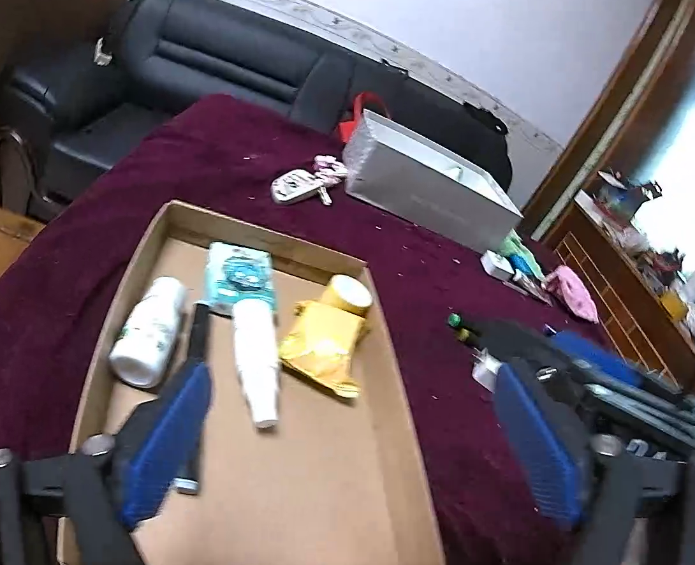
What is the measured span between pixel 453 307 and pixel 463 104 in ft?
4.841

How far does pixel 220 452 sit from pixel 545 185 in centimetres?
188.8

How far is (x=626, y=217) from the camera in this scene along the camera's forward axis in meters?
1.254

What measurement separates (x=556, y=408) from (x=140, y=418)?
0.105 m

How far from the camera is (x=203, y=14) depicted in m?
1.159

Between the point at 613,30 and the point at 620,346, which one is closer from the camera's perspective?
the point at 620,346

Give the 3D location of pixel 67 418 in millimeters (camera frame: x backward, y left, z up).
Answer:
(-174, 161, -81)

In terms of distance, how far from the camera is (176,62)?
1201mm

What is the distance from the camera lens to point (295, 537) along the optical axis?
0.641 ft

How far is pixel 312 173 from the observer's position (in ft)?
1.851

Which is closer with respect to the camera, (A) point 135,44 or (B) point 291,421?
(B) point 291,421

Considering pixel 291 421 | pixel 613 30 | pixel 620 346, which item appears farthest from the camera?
pixel 613 30

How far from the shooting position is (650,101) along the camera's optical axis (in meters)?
1.157

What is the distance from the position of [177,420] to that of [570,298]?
72.5 cm

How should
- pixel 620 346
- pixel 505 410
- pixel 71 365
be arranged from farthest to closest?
1. pixel 620 346
2. pixel 71 365
3. pixel 505 410

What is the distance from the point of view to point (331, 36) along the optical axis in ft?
4.760

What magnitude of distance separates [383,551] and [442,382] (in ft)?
0.628

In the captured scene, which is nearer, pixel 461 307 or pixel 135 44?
pixel 461 307

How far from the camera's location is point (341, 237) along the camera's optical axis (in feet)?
1.571

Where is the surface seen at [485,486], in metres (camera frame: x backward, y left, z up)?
(-0.292, -0.118, -0.178)

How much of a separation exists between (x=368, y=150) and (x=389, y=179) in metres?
0.053

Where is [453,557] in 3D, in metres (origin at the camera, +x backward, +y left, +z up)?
(-0.226, -0.076, -0.201)

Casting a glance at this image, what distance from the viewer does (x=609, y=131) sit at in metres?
1.424
